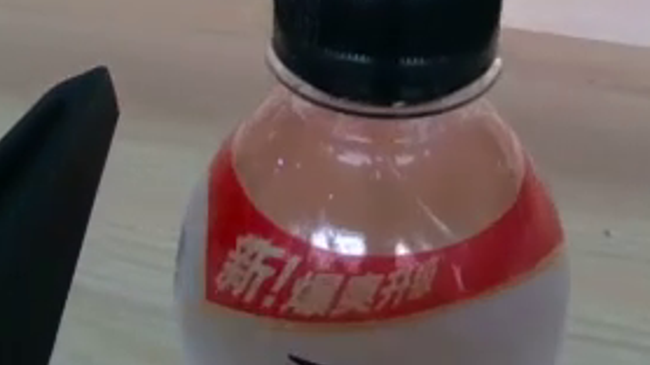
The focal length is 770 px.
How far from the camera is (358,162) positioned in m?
0.109

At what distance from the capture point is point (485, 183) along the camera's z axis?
11.2cm

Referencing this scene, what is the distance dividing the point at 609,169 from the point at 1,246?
320 millimetres

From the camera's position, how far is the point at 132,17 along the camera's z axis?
0.446 m

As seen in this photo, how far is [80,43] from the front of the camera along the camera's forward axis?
0.427 meters

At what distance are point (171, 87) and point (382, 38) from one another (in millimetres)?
313

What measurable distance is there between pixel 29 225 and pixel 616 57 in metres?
0.396

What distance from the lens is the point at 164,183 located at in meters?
0.347

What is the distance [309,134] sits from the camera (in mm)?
112

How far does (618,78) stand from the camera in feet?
1.348

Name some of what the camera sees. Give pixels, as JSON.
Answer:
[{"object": "bottle", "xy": [377, 284]}]

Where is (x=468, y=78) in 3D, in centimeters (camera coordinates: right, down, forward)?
(2.0, -1.5, 10.7)

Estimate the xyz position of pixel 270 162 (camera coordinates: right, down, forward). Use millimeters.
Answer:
(-8, -3, 116)

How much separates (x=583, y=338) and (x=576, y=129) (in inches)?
4.99

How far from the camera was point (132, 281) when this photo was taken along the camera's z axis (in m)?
0.307

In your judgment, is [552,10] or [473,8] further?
[552,10]
